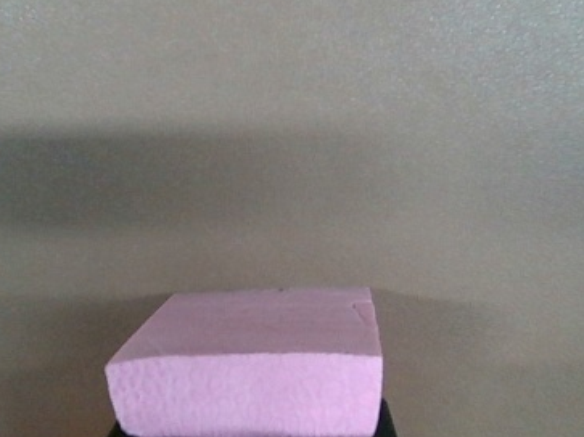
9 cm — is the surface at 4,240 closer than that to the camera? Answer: No
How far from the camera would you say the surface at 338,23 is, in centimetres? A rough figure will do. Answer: 17
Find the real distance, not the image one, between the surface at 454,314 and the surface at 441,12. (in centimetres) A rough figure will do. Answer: 9
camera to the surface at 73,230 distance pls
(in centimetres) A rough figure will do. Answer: 19
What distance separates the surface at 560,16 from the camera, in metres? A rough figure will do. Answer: 0.17
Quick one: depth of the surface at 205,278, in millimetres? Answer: 186
